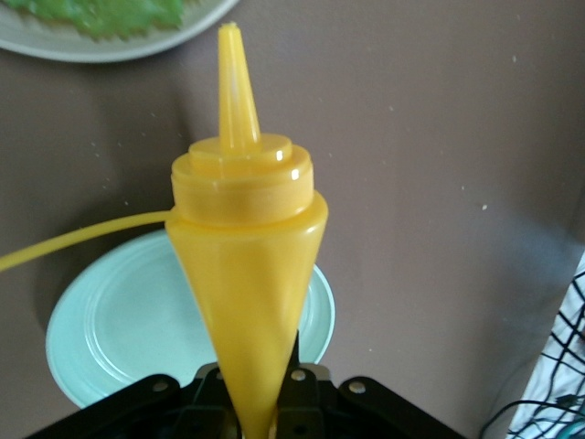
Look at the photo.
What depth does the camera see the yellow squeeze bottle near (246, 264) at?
~103 millimeters
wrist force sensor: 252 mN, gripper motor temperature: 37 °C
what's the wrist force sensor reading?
the wrist force sensor reads 252 mN.
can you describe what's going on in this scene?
a black gripper is at the bottom of the view with a yellow squeeze bottle between its fingers, over a brownish-grey surface. behind it is a pale blue plate, and part of a white plate with something green on it shows at the top left. there's also some black netting or wire mesh at the lower right.
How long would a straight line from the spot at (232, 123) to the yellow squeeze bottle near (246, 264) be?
~109 millimeters
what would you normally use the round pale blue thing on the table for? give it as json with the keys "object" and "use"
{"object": "plate", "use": "serving or holding food"}
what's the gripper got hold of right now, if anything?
a yellow squeeze bottle
